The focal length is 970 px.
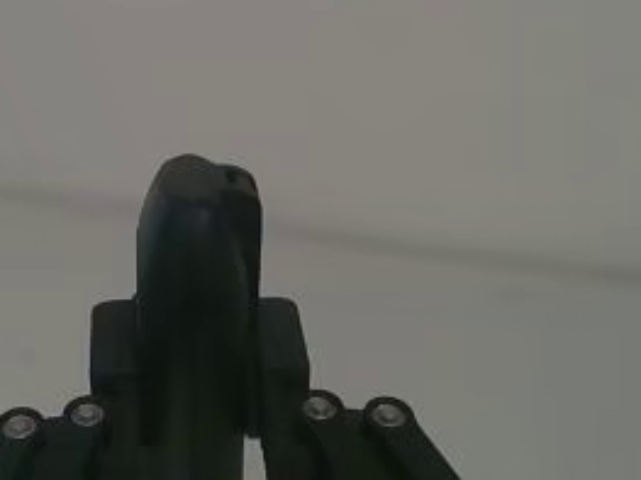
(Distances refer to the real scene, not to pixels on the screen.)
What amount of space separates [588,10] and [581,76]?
37 millimetres

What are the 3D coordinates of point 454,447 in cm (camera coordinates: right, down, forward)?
(5.5, 8.7, 43.6)

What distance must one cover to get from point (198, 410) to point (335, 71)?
1.391 feet

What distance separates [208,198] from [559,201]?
0.460m

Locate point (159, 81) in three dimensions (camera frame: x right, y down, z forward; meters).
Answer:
(-0.097, -0.096, 0.572)

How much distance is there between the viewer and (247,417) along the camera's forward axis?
160 millimetres

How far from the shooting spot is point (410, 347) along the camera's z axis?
0.497 meters

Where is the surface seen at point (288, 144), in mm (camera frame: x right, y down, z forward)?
(-19, -57, 583)

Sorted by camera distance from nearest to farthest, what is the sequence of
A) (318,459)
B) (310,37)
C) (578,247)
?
1. (318,459)
2. (310,37)
3. (578,247)

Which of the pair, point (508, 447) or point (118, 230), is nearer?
point (508, 447)

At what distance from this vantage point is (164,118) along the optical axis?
58.2 centimetres

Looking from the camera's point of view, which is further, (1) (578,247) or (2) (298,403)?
(1) (578,247)

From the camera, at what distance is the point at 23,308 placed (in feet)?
1.600

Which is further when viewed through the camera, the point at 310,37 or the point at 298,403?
the point at 310,37

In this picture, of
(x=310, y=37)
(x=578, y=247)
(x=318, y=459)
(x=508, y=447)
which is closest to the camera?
(x=318, y=459)

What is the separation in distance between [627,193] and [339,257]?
0.541 ft

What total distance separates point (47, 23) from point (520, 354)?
0.324 meters

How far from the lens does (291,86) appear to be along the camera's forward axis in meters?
0.566

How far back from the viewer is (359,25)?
1.791 ft

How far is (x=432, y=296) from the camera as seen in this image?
54.1 centimetres

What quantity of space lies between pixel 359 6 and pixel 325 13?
19 millimetres

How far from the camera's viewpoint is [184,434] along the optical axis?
0.511 ft

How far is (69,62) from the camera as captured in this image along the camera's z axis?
571 mm
